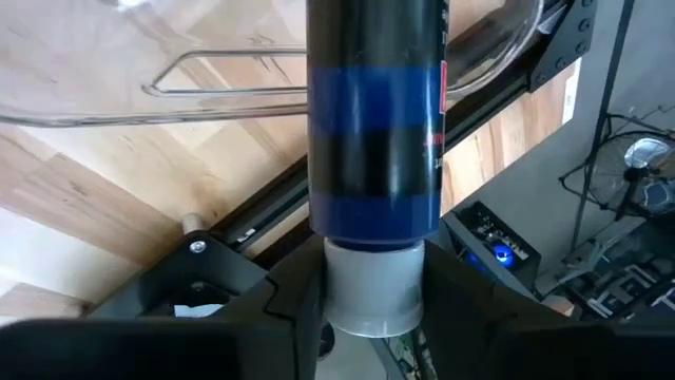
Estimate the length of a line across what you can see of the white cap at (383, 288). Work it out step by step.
Physical size ≈ 2.4 cm
Edge pixels: (327, 287), (421, 289)
Size in pixels = √((421 - 327)² + (289 - 287)²) = 94 px
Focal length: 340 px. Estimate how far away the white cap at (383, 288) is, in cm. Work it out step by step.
Distance = focal length × physical size / size in pixels = 340 × 2.4 / 94 = 8.7 cm
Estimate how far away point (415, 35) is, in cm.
7.3
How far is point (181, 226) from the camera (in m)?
0.237
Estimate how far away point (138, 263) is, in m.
0.238
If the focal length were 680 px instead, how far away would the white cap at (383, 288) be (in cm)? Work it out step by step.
Distance = focal length × physical size / size in pixels = 680 × 2.4 / 94 = 17.4 cm
